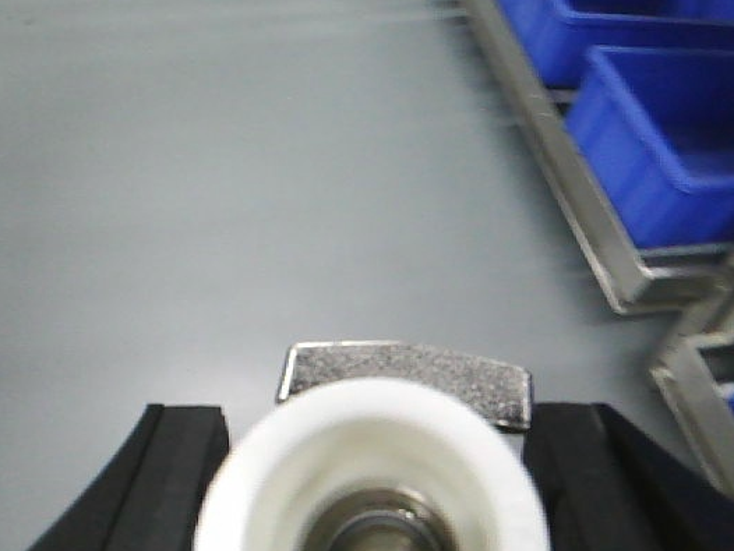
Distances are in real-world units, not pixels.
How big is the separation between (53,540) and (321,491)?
0.140ft

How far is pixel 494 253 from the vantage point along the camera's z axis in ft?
4.506

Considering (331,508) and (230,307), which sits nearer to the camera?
(331,508)

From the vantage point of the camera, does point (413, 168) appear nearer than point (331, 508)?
No

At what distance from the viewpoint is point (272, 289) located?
4.349 ft

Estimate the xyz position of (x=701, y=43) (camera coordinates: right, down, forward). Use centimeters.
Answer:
(73.5, -51.1, 151.5)

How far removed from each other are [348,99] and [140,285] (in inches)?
25.80

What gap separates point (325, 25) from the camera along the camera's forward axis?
1887 mm

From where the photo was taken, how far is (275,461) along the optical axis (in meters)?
0.106

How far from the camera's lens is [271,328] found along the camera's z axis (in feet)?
4.554

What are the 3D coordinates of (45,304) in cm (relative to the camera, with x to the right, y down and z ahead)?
(-62.6, 5.7, 136.3)

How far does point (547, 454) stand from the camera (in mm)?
106

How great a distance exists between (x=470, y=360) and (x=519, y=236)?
1.305 m

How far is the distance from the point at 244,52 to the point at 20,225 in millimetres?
695

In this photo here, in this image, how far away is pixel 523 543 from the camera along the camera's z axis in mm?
97

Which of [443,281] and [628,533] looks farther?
[443,281]

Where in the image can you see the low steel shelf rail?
(558, 179)

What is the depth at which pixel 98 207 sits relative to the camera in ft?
4.857
